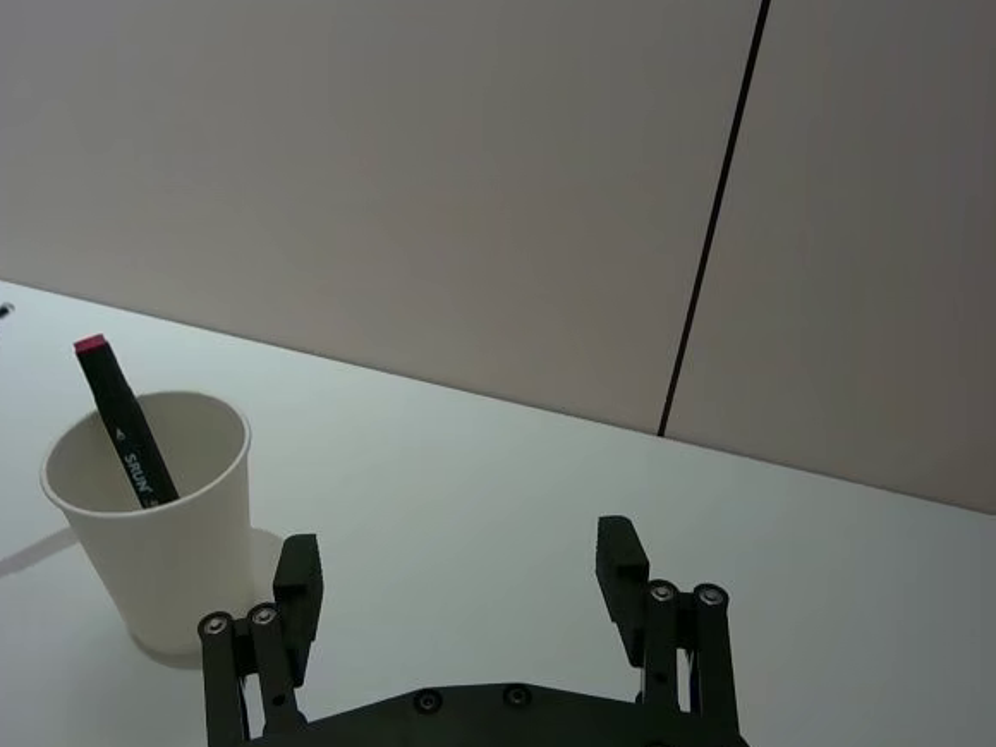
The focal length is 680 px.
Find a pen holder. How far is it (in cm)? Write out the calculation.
Position in the image: (174, 562)
Endpoints: (93, 562), (245, 469)
Span in pixels = √((245 - 93)² + (562 - 469)²) = 178 px
True span ≈ 7.5 cm
Depth = focal length · true span / span in pixels = 680 · 7.5 / 178 = 28.7 cm
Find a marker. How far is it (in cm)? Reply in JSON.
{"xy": [121, 411], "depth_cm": 31.9}
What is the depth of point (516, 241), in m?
0.458
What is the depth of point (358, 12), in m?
0.419
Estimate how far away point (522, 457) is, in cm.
47.6
